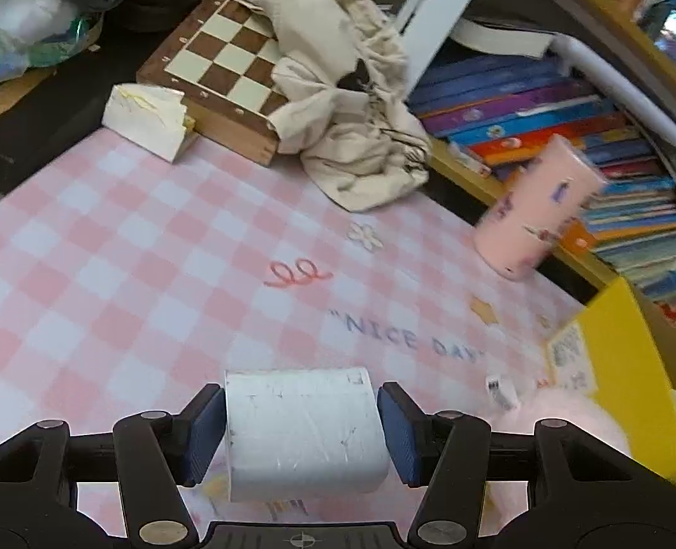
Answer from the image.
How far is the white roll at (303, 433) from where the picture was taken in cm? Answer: 13.5 centimeters.
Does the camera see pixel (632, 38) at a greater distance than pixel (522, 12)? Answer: Nope.
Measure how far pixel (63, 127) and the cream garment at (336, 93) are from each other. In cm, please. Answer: 23.1 centimeters.
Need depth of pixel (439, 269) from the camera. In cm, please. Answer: 47.3 centimeters.
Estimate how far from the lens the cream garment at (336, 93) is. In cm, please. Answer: 39.3 centimeters.
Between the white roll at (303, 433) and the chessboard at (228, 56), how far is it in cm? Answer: 38.3 centimeters.
